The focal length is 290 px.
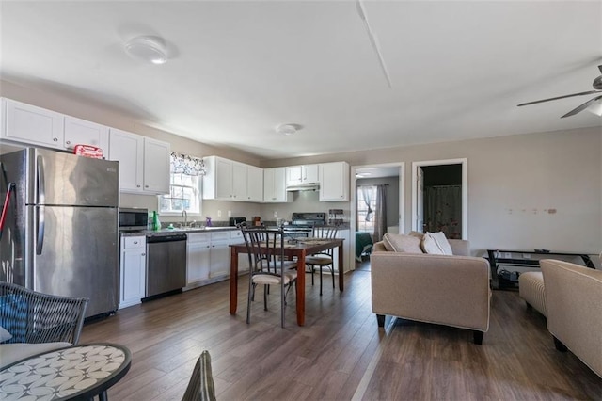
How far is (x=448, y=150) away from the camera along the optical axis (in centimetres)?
507

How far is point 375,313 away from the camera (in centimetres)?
284

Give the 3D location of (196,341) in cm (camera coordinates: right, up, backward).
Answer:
(-91, -122, -248)

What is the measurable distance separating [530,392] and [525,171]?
12.8 ft

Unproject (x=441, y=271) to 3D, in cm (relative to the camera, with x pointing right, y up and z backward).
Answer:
(123, -62, -250)

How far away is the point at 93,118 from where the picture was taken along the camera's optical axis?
3553mm

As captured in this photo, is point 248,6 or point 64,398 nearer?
point 64,398

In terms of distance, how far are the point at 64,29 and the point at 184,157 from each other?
2741mm

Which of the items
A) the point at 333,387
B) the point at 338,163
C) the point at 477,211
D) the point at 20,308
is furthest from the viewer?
the point at 338,163

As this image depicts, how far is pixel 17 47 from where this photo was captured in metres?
2.29

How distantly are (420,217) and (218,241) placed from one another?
12.0 feet

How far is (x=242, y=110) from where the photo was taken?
3.65 m

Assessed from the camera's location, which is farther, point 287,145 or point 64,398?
point 287,145

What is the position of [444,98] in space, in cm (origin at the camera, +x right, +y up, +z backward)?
(163, 116, -325)

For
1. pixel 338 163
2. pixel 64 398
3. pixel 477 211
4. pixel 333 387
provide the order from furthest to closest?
pixel 338 163
pixel 477 211
pixel 333 387
pixel 64 398

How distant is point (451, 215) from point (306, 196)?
3.46 metres

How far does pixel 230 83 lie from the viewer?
289 centimetres

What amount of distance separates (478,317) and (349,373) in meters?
1.25

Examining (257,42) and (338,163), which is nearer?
(257,42)

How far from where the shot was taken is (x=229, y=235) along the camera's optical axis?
491 cm

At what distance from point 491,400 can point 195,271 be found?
12.2 feet

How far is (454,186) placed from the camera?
22.2 feet

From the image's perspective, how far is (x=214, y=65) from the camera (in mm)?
2549
